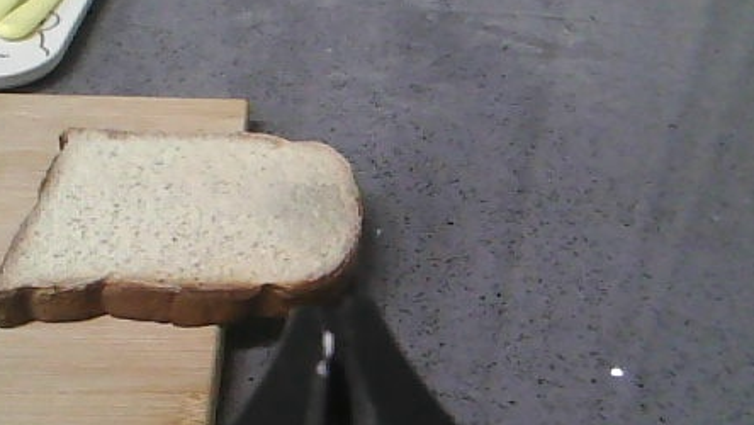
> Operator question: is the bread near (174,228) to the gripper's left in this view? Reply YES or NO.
YES
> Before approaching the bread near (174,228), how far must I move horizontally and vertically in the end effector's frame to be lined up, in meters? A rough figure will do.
It's 0.07 m to the left and 0.08 m down.
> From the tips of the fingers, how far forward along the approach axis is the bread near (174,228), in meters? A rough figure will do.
I'd say 0.20 m.
